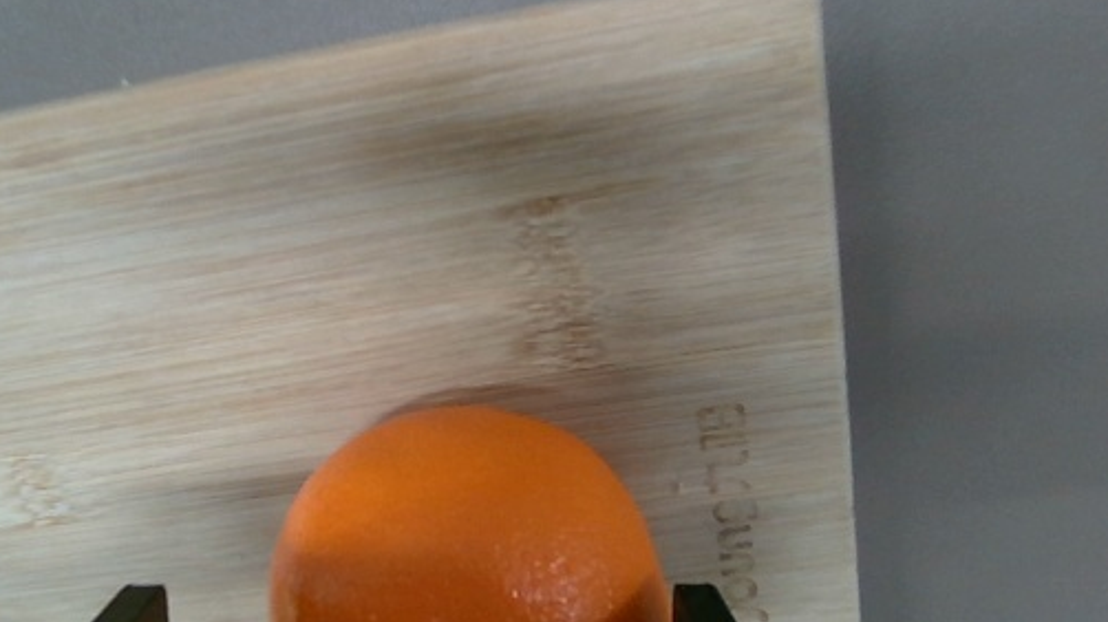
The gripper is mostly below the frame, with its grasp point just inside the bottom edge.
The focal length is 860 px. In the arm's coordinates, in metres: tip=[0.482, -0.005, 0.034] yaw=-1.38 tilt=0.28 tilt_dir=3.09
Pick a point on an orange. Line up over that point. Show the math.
Orange: pixel (466, 590)
Where the gripper would land: (423, 603)
Offset right in the image ≈ 0.011 m
Offset up in the image ≈ 0.023 m
Image right, in the arm's axes = (cos(yaw), sin(yaw)) = (cos(-1.38), sin(-1.38)) = (0.190, -0.982)
Image up, in the arm's axes = (-sin(yaw), cos(yaw)) = (0.982, 0.190)
Move = offset right × image right + offset up × image up = 0.011 × (0.190, -0.982) + 0.023 × (0.982, 0.190) = (0.025, -0.006) m
New position = tip + move = (0.482, -0.005) + (0.025, -0.006) = (0.507, -0.011) m
Distance to move = √(0.025² + (-0.006)²) = 0.026 m
Lined up already (within 0.02 m)? 0.026 ≥ 0.02, so no
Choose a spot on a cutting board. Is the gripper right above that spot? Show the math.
Cutting board: pixel (80, 327)
Where the gripper would land: (423, 603)
Offset right in the image ≈ -0.074 m
Offset up in the image ≈ 0.045 m
Image right, in the arm's axes = (cos(yaw), sin(yaw)) = (cos(-1.38), sin(-1.38)) = (0.190, -0.982)
Image up, in the arm's axes = (-sin(yaw), cos(yaw)) = (0.982, 0.190)
Move = offset right × image right + offset up × image up = -0.074 × (0.190, -0.982) + 0.045 × (0.982, 0.190) = (0.030, 0.081) m
New position = tip + move = (0.482, -0.005) + (0.030, 0.081) = (0.512, 0.076) m
Distance to move = √(0.030² + 0.081²) = 0.086 m
Lined up (within 0.02 m)? 0.086 ≥ 0.02, so no
